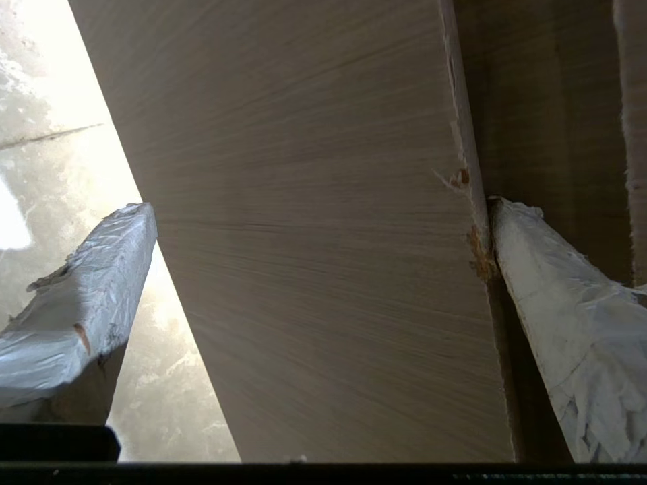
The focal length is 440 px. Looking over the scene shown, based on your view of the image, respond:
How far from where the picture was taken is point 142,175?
0.987 feet

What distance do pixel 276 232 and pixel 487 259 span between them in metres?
0.099

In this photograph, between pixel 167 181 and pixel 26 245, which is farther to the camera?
pixel 26 245

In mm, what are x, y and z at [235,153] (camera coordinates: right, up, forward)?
(-40, 41, 196)

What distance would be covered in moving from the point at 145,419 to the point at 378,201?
1.682 ft

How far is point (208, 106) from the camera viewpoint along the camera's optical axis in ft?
0.655

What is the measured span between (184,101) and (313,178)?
99 millimetres

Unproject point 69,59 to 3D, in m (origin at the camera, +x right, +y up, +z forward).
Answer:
(-0.303, 0.219, 0.492)

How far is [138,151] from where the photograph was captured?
292 millimetres

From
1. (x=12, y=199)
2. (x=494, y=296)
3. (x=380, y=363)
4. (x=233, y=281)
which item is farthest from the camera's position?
(x=12, y=199)

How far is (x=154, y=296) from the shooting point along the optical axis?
55.0 cm

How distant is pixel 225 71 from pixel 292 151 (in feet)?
0.163

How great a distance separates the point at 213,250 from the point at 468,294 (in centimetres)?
16.4

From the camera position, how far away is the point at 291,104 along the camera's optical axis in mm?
157

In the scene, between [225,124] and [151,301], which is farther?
[151,301]

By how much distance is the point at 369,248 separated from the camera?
0.153 metres

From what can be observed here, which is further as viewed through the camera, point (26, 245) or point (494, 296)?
point (26, 245)

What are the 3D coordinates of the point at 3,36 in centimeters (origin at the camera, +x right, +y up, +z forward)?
(-35.5, 23.0, 44.9)

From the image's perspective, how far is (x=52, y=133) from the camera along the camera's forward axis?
0.480 m

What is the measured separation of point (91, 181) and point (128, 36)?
315 mm

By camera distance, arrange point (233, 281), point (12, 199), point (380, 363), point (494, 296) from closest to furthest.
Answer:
point (494, 296), point (380, 363), point (233, 281), point (12, 199)

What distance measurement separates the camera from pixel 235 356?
0.290m

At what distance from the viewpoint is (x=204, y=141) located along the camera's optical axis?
0.214 m
